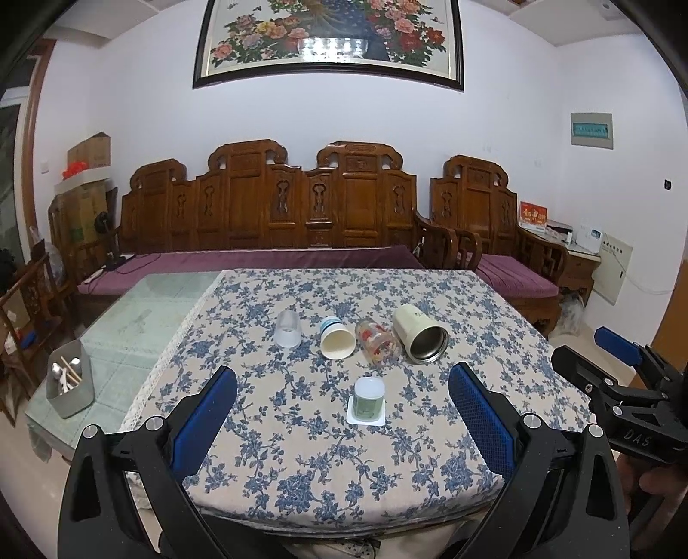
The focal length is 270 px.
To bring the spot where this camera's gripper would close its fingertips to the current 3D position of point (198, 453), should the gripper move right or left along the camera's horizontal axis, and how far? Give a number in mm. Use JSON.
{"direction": "left", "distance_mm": 51}

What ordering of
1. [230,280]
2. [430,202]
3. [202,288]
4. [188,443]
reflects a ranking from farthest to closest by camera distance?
[430,202] > [230,280] > [202,288] > [188,443]

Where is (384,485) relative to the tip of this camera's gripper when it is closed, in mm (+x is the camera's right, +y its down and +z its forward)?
(55, 227, 157)

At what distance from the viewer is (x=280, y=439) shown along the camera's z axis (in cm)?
35.2

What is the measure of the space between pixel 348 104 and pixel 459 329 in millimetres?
1464

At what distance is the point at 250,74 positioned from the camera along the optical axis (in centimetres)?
117.7

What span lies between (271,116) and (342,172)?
1.963 feet

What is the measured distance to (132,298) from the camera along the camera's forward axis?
714mm

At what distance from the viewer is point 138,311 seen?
645mm

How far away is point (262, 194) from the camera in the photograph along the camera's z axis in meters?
1.479

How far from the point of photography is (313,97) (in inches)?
51.27

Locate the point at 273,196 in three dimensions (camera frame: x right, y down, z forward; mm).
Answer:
(-424, -582, 1487)

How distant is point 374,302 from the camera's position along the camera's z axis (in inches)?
29.59

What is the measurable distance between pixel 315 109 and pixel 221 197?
2.635ft

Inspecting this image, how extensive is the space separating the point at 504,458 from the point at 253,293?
2.584ft

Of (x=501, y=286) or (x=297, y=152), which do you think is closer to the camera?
(x=501, y=286)

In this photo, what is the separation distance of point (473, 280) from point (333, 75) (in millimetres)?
1461

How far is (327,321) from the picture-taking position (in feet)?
1.831

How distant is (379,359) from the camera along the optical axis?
1.734 feet

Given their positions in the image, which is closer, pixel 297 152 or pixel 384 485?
pixel 384 485

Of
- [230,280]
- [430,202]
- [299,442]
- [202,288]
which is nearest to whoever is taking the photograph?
[299,442]

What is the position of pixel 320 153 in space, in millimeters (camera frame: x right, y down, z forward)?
(-139, -833, 1429)

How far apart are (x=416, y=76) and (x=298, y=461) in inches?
77.03

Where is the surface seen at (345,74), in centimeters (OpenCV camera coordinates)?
(1.1, -136.9, 124.0)

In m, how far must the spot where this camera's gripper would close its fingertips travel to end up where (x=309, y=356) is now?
0.421

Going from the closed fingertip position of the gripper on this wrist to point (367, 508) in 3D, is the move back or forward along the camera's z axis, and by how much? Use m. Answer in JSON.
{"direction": "forward", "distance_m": 0.126}

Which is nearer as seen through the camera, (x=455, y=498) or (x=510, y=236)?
(x=455, y=498)
